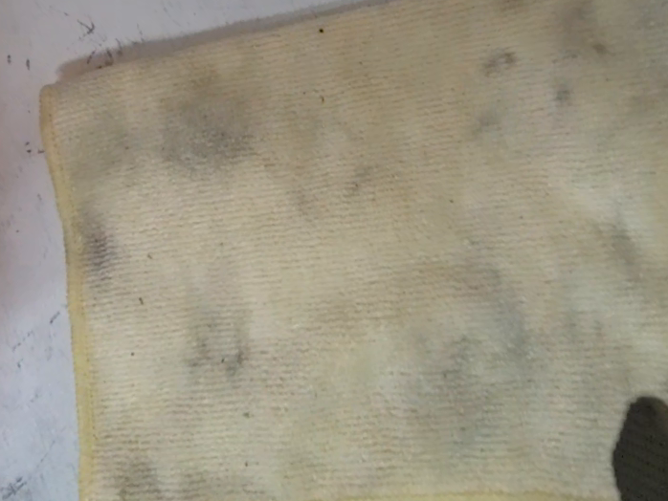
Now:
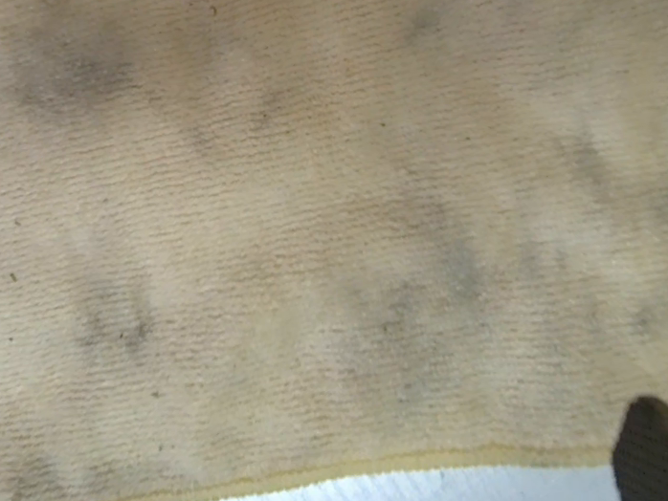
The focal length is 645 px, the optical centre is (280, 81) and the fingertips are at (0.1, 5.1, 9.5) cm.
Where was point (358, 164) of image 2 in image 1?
[429, 231]
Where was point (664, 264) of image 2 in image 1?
out of view
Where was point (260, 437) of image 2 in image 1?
[332, 463]
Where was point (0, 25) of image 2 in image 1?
[159, 97]
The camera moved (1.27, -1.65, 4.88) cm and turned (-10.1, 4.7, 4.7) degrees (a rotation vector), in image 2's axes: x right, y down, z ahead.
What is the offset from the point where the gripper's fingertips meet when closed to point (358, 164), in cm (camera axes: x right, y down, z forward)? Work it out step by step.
Match in image 1: (429, 231)
Lens distortion: small, but non-square pixels can throw off triangulation
Depth by eye ≈ 17.4 cm
Right of the camera = (x - centre x) · depth / focal length = (358 - 280) · 17.4 / 645 = 2.1 cm
Down from the camera = (y - centre y) · depth / focal length = (164 - 81) · 17.4 / 645 = 2.2 cm
From the fingertips = (right, down, depth) - fingertips = (2.1, 2.2, 17.4) - (0.1, 5.1, 9.5) = (2.0, -2.9, 7.9) cm
If I closed now, would that point be between the fingertips? no
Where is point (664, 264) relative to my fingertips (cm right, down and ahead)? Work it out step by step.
Match in image 1: out of view, so can't triangulate
Depth by eye ≈ 16.4 cm
Right of the camera ≈ 9.8 cm
Down from the camera ≈ 4.3 cm
From the fingertips = (right, down, depth) - fingertips = (9.8, 4.3, 16.4) - (0.1, 5.1, 9.5) = (9.7, -0.8, 6.9) cm
If I closed now, would that point be between the fingertips? no
